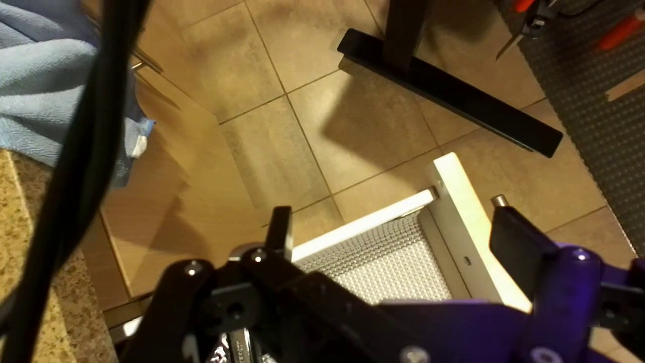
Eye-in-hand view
Where along the depth axis is the surface at (150, 173), counting from the camera?
a: 53.3 centimetres b: 80.8 centimetres
Answer: a
Is it the case that the surface at (154, 238) is closer to the camera than the surface at (287, 254)?
a: Yes b: No
Answer: b
Find the real distance, not the image one, between the surface at (20, 150) and the surface at (150, 173).
a: 15.9 centimetres b: 26.1 centimetres c: 5.9 centimetres d: 9.7 centimetres
Answer: b
What depth would a depth sensor at the camera report for the surface at (20, 150)?
a: 27.4 centimetres b: 13.6 centimetres
Answer: a
Tell me how far into the scene the surface at (186, 226) sits, measured from the camera.
a: 57.1 centimetres b: 29.2 centimetres
Answer: a
From where this photo was taken, how far away is the surface at (590, 229)?
a: 33.7 centimetres b: 104.2 centimetres c: 71.6 centimetres d: 49.1 centimetres
Answer: b
